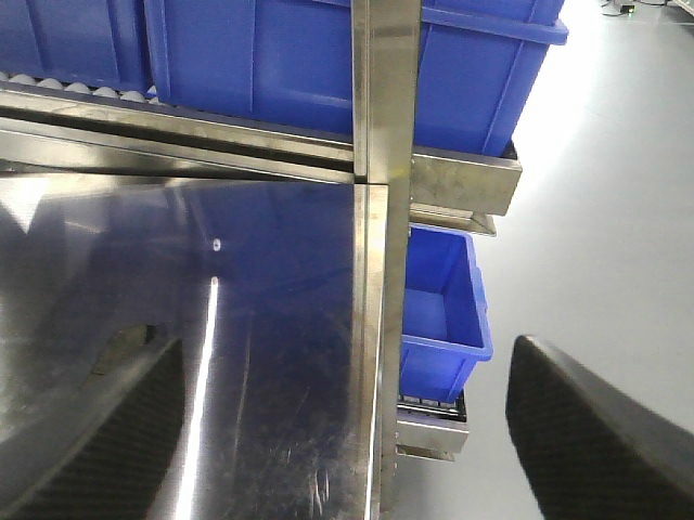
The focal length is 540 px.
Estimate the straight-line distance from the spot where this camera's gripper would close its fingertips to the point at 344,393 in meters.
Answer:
0.273

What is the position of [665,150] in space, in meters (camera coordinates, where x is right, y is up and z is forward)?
(1.286, 0.375, 2.179)

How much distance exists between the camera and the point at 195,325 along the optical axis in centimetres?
43.7

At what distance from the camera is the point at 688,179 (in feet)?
6.590

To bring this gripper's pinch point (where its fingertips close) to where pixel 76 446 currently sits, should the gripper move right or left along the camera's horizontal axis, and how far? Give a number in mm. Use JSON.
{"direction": "left", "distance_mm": 38}

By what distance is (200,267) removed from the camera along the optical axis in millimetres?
497

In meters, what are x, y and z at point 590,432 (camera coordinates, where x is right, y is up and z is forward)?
(0.036, -0.028, 0.079)

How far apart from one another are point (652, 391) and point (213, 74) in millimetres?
1235

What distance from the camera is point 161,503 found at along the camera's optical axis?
31.6 centimetres

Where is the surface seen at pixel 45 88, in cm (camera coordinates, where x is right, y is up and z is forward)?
(-35.4, 18.2, 63.5)

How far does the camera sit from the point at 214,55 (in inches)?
24.72

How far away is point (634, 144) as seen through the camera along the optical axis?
2213 millimetres

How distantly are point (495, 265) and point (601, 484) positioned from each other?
163.2 cm

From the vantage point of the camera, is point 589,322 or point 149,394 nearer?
point 149,394

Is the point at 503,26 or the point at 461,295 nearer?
the point at 503,26

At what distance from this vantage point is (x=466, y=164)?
63.2 centimetres

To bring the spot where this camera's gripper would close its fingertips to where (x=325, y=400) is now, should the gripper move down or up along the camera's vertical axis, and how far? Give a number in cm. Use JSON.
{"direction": "down", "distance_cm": 8.1}

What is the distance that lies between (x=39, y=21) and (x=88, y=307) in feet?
1.371

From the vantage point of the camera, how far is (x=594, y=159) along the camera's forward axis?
212.8 centimetres

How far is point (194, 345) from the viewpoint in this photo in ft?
1.375

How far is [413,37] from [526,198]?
1544 millimetres

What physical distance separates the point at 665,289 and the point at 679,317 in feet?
0.353

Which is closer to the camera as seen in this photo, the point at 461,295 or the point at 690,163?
the point at 461,295

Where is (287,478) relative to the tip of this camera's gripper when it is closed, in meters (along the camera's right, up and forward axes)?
(-0.036, -0.116, 0.214)

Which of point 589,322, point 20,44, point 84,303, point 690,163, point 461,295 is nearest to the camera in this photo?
point 84,303

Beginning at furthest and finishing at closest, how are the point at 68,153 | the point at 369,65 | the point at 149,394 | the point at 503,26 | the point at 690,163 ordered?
the point at 690,163 → the point at 68,153 → the point at 503,26 → the point at 369,65 → the point at 149,394

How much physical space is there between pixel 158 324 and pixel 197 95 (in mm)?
335
